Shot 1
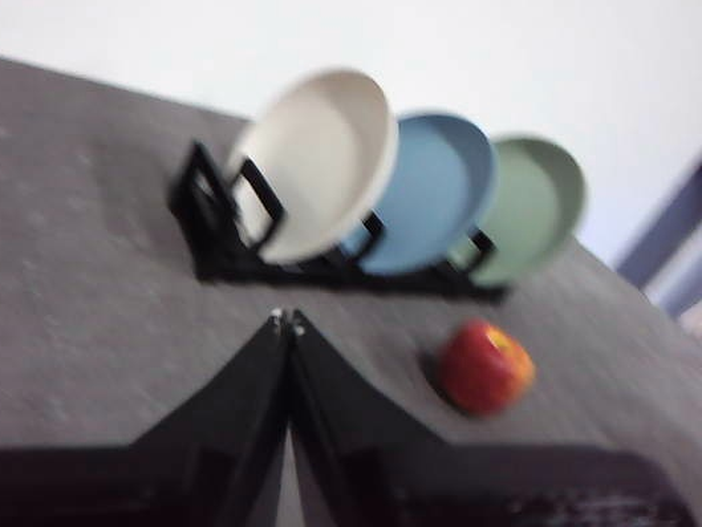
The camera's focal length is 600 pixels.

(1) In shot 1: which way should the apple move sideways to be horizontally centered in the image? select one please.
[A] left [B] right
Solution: A
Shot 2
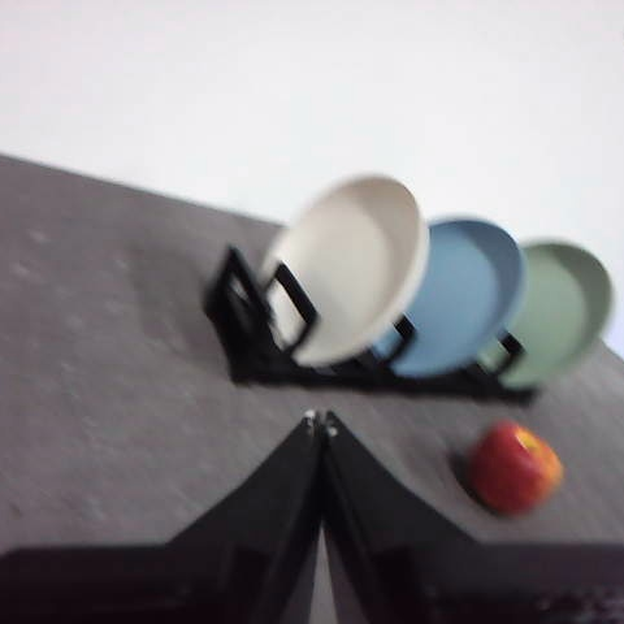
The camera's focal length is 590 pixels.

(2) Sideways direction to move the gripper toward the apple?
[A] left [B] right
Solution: B
